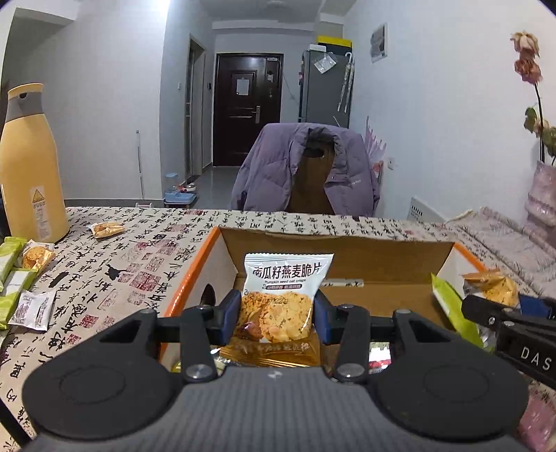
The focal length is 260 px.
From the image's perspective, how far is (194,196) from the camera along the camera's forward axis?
2648mm

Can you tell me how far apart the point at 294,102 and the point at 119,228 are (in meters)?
4.404

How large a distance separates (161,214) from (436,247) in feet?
1.682

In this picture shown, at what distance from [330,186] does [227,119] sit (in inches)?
149.80

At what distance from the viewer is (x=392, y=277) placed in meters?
0.324

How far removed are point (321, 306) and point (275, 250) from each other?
0.647 feet

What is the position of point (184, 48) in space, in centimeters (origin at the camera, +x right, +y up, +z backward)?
(-111.0, 221.6, -243.2)

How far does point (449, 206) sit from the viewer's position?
103.6cm

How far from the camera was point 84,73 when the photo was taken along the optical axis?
6.090ft

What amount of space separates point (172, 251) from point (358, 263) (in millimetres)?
269

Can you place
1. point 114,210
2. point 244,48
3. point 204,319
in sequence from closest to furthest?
1. point 204,319
2. point 114,210
3. point 244,48

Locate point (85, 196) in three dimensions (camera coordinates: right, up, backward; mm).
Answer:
(-2256, 420, -2444)

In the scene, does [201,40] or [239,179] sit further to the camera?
[201,40]

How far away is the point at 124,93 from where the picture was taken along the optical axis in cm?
203.7

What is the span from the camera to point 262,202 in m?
1.062

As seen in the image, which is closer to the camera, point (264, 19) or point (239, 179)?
point (239, 179)

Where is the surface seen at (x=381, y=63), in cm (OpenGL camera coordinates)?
(86.4, 138.0, -167.6)

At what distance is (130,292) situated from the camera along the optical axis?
278 millimetres

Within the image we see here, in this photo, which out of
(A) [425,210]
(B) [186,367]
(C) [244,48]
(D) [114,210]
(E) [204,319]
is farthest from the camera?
(C) [244,48]

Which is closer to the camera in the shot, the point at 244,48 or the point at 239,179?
the point at 239,179

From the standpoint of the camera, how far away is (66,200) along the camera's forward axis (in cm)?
243.1

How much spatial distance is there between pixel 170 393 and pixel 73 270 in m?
0.377

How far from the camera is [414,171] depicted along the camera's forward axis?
1372 mm
